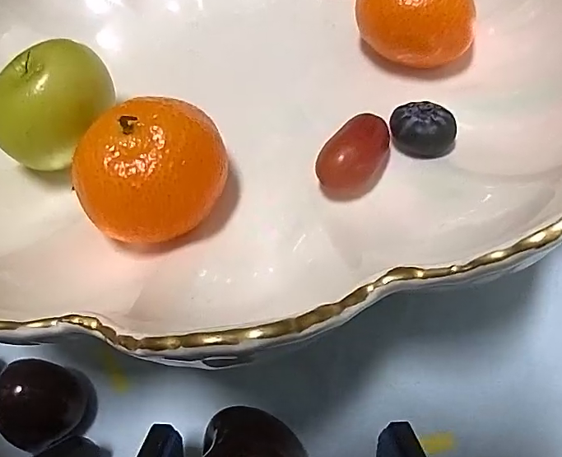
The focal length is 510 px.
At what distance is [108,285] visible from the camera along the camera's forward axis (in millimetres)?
146

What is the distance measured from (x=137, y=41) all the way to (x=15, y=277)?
0.468ft

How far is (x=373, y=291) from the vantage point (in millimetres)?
86

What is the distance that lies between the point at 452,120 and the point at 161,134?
9.1 centimetres

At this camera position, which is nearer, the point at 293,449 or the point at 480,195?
the point at 293,449

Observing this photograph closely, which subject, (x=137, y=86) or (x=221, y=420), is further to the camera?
(x=137, y=86)

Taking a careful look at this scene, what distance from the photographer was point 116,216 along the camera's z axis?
5.57 inches

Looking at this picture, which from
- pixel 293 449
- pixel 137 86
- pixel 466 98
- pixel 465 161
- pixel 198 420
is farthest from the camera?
pixel 137 86

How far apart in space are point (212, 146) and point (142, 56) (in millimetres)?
103

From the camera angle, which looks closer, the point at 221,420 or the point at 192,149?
the point at 221,420

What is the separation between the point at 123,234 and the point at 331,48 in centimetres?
11.7

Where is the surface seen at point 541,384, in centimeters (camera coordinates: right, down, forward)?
(7.3, 4.1, 12.4)

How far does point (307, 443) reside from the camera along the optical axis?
0.125 m

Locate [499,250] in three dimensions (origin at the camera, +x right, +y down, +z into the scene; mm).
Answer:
(37, 3, 80)

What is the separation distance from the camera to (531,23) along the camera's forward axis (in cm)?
16.5

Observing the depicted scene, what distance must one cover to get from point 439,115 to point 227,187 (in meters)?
0.074

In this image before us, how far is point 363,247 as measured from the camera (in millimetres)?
142

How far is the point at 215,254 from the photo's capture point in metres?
0.153

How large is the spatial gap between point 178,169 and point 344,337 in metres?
0.066

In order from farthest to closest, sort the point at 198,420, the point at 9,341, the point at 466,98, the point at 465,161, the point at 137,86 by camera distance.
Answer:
the point at 137,86
the point at 466,98
the point at 465,161
the point at 198,420
the point at 9,341

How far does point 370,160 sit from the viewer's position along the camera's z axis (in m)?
0.153

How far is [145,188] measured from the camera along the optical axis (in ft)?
0.451

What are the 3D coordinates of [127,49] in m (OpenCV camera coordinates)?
(-0.072, -0.087, 0.226)
